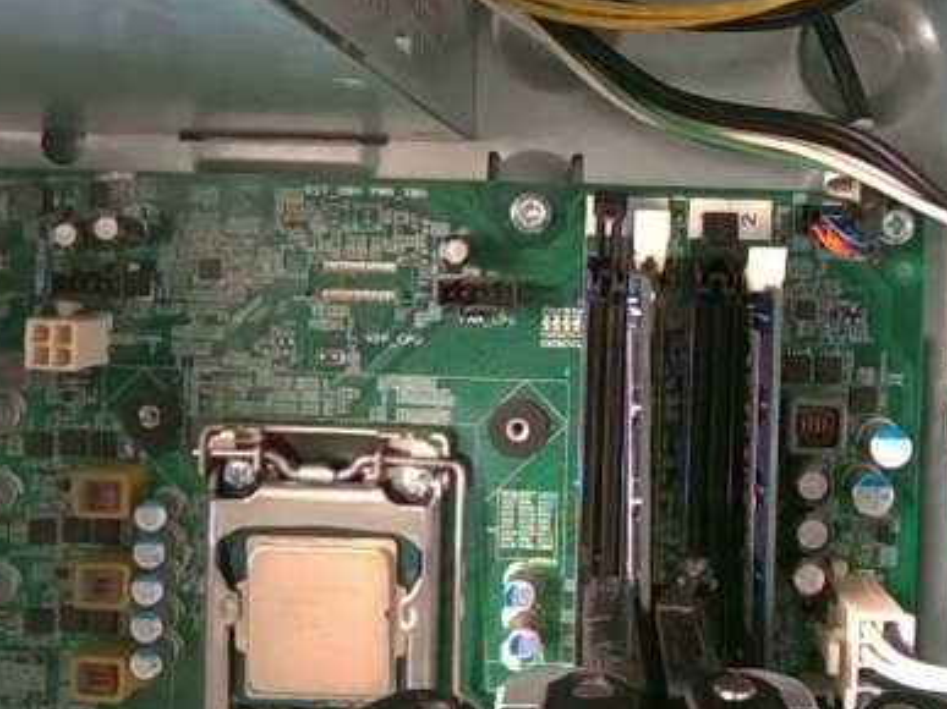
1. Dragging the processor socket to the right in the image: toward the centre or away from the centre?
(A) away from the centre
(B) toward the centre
B
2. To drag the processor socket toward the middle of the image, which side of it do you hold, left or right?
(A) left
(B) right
B
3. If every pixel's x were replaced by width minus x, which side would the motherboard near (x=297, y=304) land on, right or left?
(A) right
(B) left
A
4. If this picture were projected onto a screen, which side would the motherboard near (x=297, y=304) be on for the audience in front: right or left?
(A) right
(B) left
B
